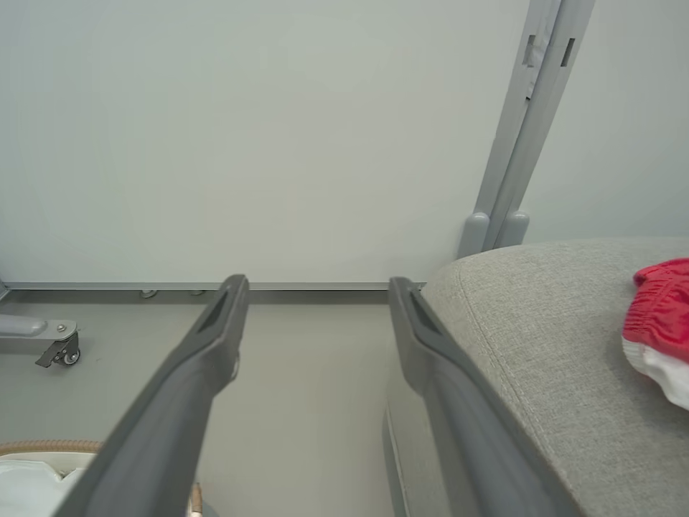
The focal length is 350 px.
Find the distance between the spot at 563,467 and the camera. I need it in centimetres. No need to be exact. 21
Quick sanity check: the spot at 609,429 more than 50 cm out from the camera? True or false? false
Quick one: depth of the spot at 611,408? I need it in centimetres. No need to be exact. 22
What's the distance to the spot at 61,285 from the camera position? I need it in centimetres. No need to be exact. 66
